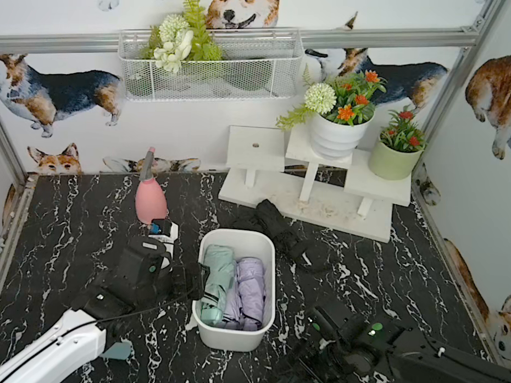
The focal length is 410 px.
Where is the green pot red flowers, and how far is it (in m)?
(395, 152), 0.937 m
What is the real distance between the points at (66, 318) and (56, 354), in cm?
5.7
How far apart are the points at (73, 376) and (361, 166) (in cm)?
83.8
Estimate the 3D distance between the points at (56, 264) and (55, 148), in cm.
36.1
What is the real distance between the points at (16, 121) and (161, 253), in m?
0.732
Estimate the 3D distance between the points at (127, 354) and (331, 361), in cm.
41.9
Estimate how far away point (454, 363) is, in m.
0.526
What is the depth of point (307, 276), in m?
1.012
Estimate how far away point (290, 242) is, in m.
1.036
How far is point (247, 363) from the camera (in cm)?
87.9
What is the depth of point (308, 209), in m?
1.135
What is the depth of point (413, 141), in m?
0.922
